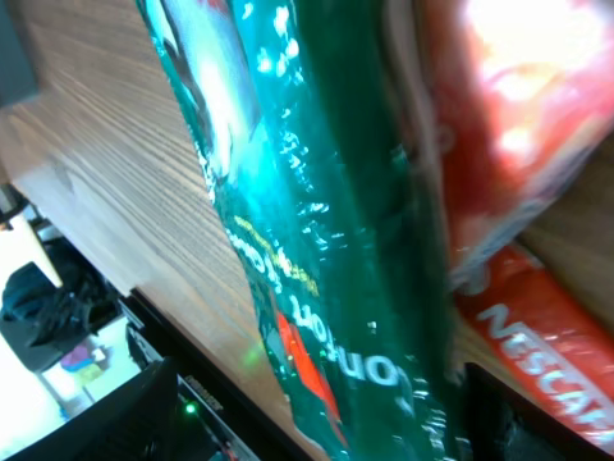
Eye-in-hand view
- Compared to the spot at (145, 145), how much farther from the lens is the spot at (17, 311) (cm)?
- 183.0 cm behind.
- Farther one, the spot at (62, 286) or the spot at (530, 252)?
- The spot at (62, 286) is more distant.
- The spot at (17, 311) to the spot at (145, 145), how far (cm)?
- Best guess: 231.3 cm.
